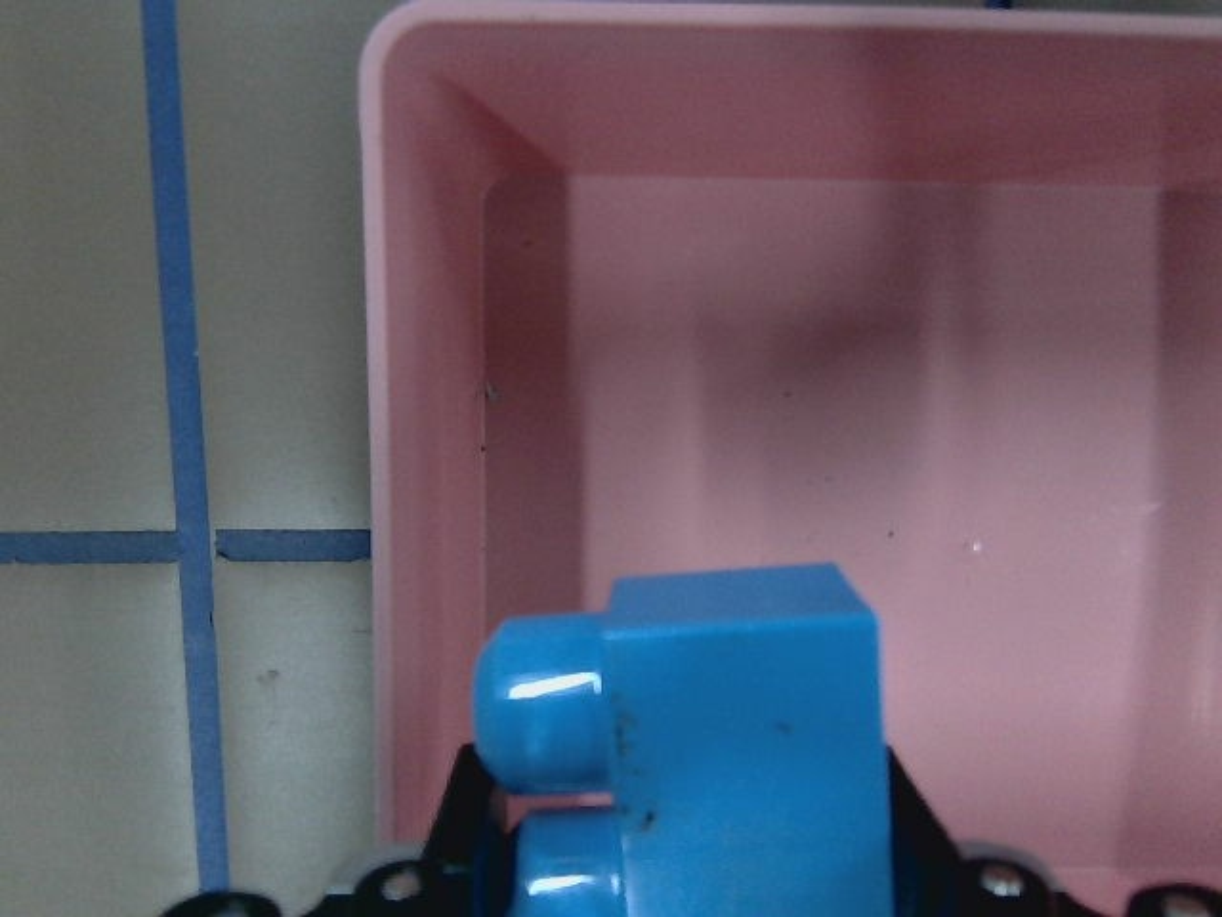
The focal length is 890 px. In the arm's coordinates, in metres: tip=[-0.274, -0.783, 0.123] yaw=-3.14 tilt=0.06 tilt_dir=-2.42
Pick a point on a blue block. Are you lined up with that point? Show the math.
Blue block: at (715, 702)
Where the gripper would land: (684, 779)
Offset right in the picture ≈ 0.002 m
Offset up in the picture ≈ 0.025 m
Picture right, in the arm's axes = (cos(yaw), sin(yaw)) = (cos(-3.14), sin(-3.14)) = (-1.000, -0.002)
Picture up, in the arm's axes = (-sin(yaw), cos(yaw)) = (0.002, -1.000)
Move = offset right × picture right + offset up × picture up = 0.002 × (-1.000, -0.002) + 0.025 × (0.002, -1.000) = (-0.002, -0.025) m
New position = tip + move = (-0.274, -0.783) + (-0.002, -0.025) = (-0.276, -0.808) m
Length of the move = √((-0.002)² + (-0.025)²) = 0.025 m
Lined up (within 0.02 m)? 0.025 ≥ 0.02, so no
